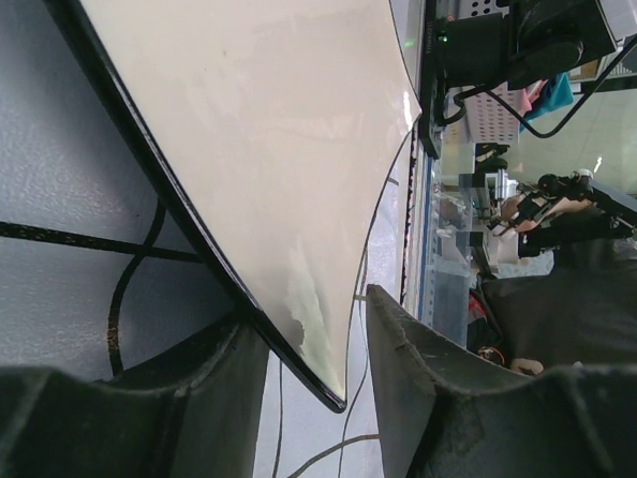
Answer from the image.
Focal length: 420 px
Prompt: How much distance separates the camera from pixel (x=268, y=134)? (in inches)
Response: Roughly 5.0 inches from the viewpoint.

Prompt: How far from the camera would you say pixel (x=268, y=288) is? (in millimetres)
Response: Approximately 121 millimetres.

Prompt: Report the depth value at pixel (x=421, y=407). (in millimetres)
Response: Roughly 65 millimetres.

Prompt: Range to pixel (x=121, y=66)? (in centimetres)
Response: I'd estimate 8.1 centimetres.

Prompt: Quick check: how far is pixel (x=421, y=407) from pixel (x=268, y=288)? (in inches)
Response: Looks like 2.5 inches.

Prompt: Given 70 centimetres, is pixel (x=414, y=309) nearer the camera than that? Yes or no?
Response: Yes.

